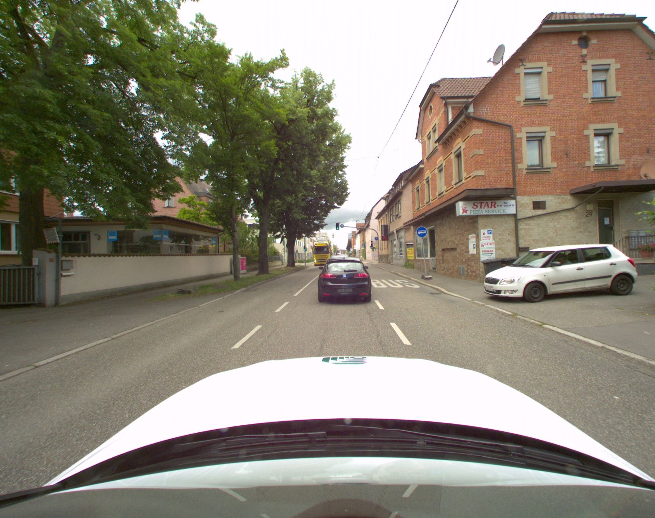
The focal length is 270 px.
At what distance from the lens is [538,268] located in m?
7.45

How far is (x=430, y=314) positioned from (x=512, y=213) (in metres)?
8.10

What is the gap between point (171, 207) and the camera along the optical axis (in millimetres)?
33578

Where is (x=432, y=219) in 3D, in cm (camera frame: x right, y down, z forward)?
(703, -262, 1774)

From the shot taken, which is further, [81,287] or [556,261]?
[81,287]

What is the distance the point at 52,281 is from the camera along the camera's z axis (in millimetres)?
9665

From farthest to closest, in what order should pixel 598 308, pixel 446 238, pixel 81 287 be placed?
1. pixel 446 238
2. pixel 81 287
3. pixel 598 308

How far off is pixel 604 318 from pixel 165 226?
72.4ft

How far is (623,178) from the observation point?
1139 centimetres

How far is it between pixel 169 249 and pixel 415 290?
24.7 meters

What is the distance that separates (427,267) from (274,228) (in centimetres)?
1783

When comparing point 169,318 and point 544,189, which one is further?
point 544,189

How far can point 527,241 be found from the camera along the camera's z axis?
1159 centimetres

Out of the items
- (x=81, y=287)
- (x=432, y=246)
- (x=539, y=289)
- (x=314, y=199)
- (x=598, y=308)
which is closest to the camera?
(x=598, y=308)

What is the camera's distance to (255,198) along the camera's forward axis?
65.9ft

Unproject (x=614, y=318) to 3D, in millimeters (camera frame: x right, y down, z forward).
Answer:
(5818, 1180, 5243)

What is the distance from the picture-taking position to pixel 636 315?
5.30 meters

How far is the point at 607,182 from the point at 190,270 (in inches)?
854

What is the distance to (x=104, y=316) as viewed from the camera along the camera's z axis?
7985 mm

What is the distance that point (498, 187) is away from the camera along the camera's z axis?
38.1 feet

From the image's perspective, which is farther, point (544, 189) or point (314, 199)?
point (314, 199)

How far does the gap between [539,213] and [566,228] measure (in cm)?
138

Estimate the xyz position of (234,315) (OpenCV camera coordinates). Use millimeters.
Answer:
(-2512, 1519, 7628)
